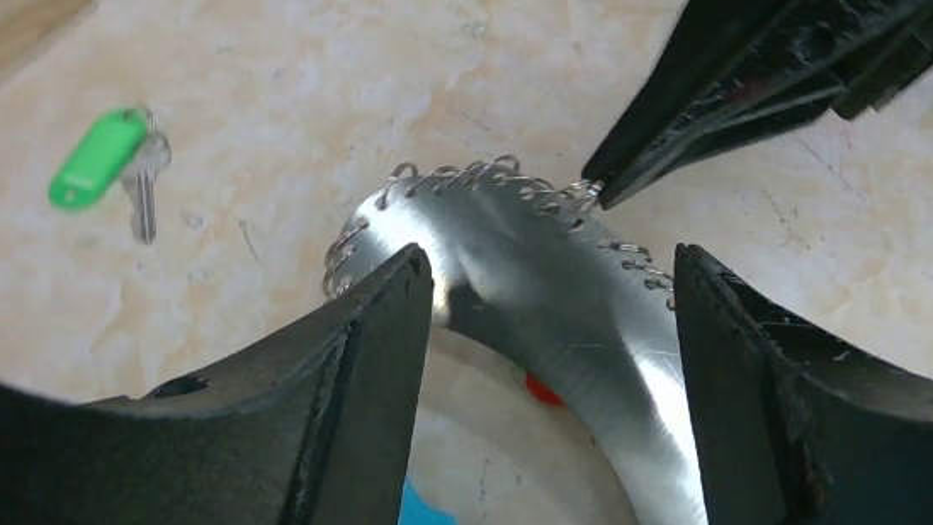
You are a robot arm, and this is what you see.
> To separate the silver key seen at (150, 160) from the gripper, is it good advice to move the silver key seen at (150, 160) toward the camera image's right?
No
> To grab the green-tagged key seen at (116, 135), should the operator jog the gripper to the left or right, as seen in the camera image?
Left
